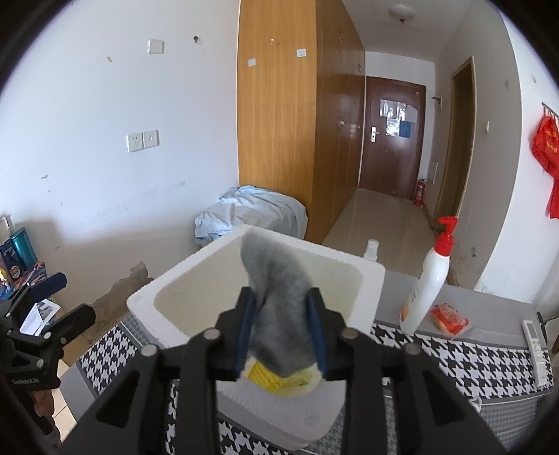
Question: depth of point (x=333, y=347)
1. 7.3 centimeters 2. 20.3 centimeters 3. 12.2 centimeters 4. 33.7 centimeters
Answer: 1.

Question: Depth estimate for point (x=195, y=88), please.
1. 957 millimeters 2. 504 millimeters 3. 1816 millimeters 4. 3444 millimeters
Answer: 1.

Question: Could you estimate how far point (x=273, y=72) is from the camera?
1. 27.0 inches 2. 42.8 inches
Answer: 2.

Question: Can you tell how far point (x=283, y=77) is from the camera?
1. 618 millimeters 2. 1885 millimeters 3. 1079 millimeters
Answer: 3.

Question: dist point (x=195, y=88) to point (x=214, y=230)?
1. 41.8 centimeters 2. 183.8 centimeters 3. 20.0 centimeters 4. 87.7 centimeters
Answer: 4.

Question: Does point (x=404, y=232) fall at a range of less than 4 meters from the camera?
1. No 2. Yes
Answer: 2.

